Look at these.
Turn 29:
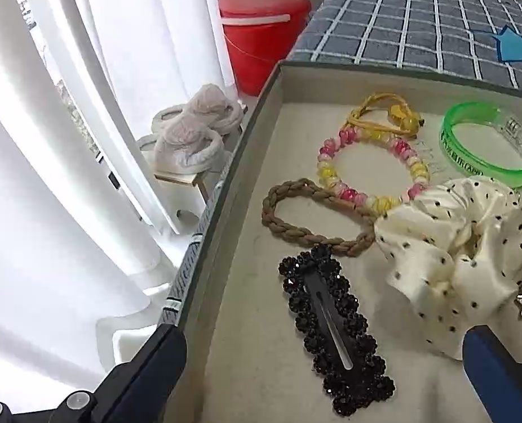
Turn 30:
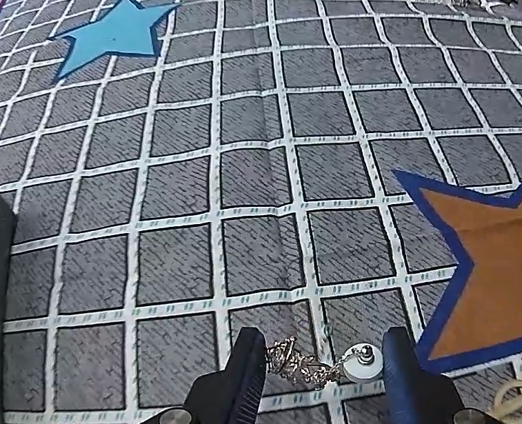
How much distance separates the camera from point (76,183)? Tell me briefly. Somewhere near 219 mm.
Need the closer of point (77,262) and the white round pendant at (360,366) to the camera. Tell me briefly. The white round pendant at (360,366), it seems.
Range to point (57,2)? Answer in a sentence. The depth is 374 mm.
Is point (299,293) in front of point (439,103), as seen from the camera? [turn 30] Yes.
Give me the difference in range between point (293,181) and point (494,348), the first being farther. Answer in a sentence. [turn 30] Point (293,181) is 57 mm farther back.
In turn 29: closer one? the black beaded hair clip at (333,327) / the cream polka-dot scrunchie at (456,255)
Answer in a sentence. The cream polka-dot scrunchie is nearer the lens.
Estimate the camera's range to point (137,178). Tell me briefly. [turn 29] 739 mm.
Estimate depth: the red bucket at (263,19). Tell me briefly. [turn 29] Around 966 mm.
